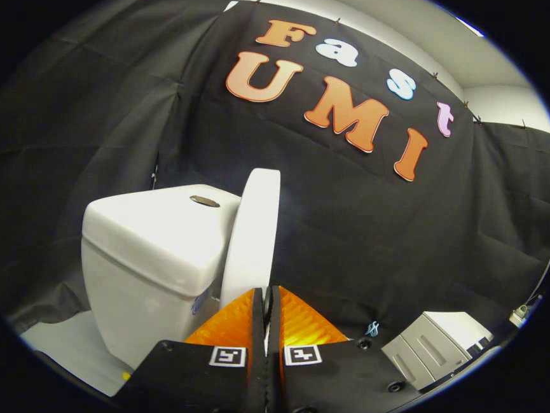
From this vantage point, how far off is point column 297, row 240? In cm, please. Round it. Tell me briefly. The depth of point column 297, row 240 is 113 centimeters.
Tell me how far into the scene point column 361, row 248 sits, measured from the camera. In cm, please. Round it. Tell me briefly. The camera sees point column 361, row 248 at a depth of 114 centimeters.
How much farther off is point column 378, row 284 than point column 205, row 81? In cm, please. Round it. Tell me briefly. The extra depth of point column 378, row 284 over point column 205, row 81 is 24 centimeters.
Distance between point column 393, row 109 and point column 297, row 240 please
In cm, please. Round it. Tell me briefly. The distance of point column 393, row 109 from point column 297, row 240 is about 109 centimeters.
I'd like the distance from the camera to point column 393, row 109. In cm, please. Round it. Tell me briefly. The distance between the lens and point column 393, row 109 is 96 centimeters.
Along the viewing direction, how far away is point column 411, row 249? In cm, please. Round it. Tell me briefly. Point column 411, row 249 is at a depth of 114 centimeters.
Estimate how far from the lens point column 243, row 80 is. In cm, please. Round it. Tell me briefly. From where the picture was taken, point column 243, row 80 is about 94 centimeters away.
